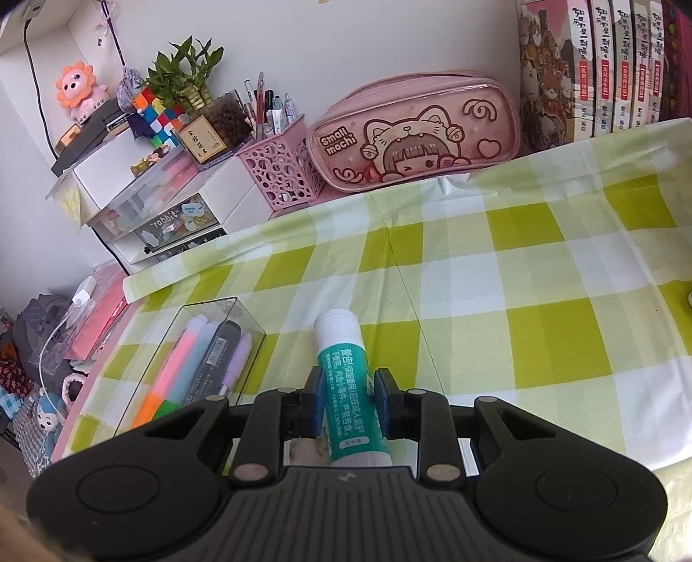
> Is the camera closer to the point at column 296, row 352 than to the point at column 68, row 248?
yes
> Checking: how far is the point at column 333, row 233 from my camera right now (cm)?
About 31.7 cm.
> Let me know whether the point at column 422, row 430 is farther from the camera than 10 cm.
no
